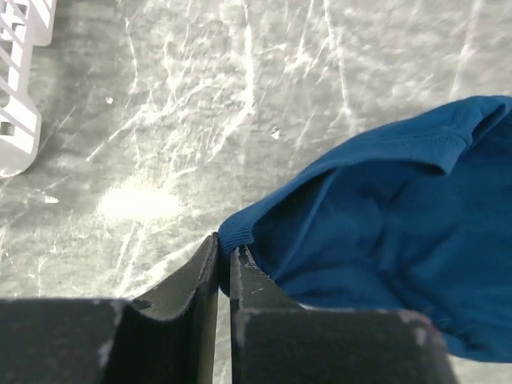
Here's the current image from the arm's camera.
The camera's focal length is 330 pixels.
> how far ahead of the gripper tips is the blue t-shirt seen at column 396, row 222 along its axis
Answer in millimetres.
90 millimetres
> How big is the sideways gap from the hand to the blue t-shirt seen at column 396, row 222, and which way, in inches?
right by 5.5 inches
